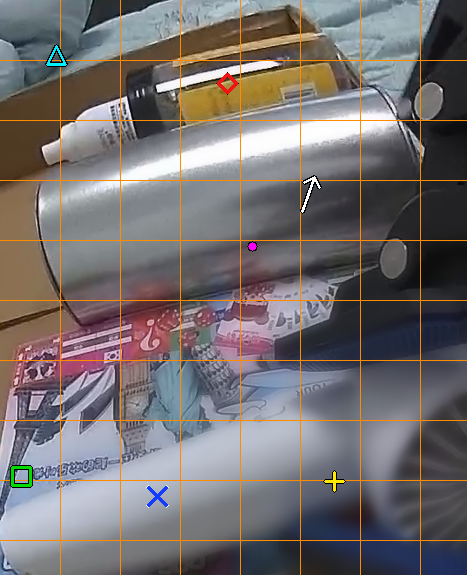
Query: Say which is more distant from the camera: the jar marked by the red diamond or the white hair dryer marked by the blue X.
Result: the jar
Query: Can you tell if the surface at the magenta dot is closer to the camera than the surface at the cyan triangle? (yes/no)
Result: yes
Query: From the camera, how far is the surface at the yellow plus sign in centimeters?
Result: 12.1 cm
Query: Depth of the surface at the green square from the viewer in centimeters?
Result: 19.5 cm
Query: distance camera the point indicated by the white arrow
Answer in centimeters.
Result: 22.0 cm
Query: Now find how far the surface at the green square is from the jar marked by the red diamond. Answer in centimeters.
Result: 22.2 cm
